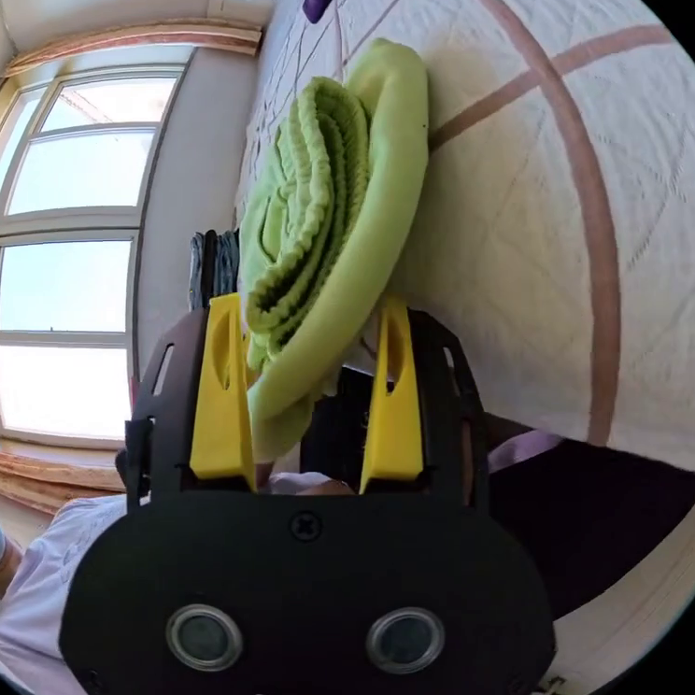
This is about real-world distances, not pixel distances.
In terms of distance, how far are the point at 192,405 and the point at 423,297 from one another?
0.441ft

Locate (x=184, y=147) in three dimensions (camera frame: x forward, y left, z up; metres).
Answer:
(1.007, 0.894, 1.143)

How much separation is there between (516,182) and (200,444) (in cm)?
15.3

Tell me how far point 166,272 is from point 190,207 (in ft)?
1.235

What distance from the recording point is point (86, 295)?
0.982m

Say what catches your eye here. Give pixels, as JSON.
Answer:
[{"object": "pants", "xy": [331, 219]}, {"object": "window", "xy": [60, 248]}]

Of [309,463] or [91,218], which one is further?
[91,218]

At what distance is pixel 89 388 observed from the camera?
103.2 cm

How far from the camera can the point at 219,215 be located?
3.814 ft

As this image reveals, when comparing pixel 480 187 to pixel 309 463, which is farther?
pixel 309 463

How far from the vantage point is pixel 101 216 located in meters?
0.934

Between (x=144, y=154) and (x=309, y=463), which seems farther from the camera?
(x=144, y=154)

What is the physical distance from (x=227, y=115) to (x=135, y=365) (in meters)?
1.582

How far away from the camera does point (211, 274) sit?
2.720 ft

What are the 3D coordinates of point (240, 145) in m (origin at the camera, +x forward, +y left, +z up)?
(1.129, 0.582, 1.165)

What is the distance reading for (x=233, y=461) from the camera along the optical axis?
5.9 centimetres

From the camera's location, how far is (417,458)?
0.067 metres

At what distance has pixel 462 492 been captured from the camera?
62mm
